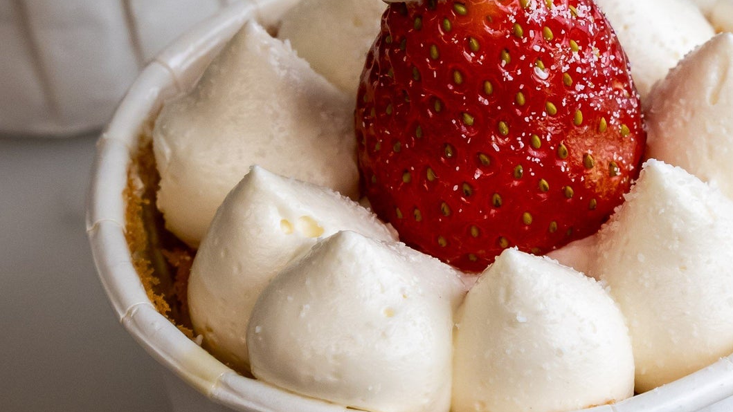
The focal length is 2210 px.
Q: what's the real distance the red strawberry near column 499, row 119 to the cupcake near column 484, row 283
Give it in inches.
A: 0.6 in.
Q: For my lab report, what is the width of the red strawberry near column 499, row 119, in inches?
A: 1.0 in.
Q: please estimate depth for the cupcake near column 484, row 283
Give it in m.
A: 0.189 m.
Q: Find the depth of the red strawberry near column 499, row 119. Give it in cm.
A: 19.1 cm.
